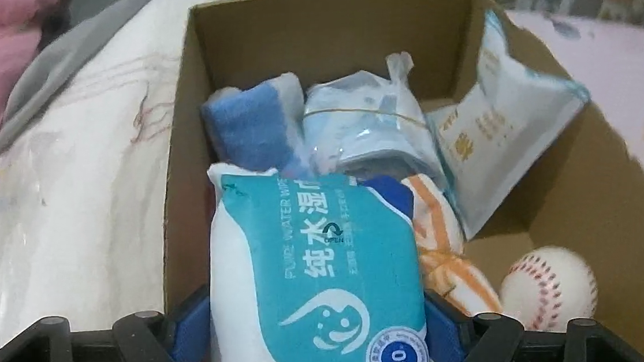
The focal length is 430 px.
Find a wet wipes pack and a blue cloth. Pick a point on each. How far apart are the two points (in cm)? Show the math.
Wet wipes pack: pixel (318, 292), depth ≈ 12.1 cm
Blue cloth: pixel (249, 124), depth ≈ 26.4 cm
Offset in the image plane ≈ 8.2 cm
Depth offset = 26.4 − 12.1 = 14.3 cm
Total distance = √(offset in the image plane² + depth offset²) = √(8.2² + 14.3²) = 16.5 cm
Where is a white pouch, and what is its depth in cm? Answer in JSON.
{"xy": [509, 119], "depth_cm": 23.1}
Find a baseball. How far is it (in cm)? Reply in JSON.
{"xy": [549, 283], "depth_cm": 19.2}
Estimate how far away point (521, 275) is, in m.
0.207
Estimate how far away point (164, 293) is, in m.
0.135
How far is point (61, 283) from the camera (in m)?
0.189
